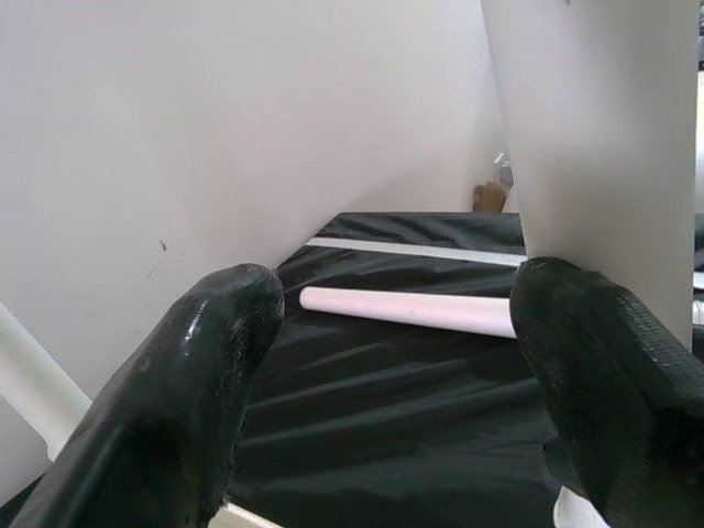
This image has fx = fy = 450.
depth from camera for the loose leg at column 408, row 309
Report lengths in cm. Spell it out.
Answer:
forty-five centimetres
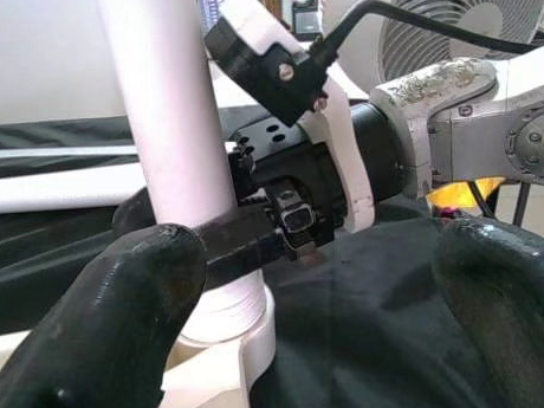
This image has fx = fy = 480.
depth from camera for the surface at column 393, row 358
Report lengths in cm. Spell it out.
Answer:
twenty-eight centimetres
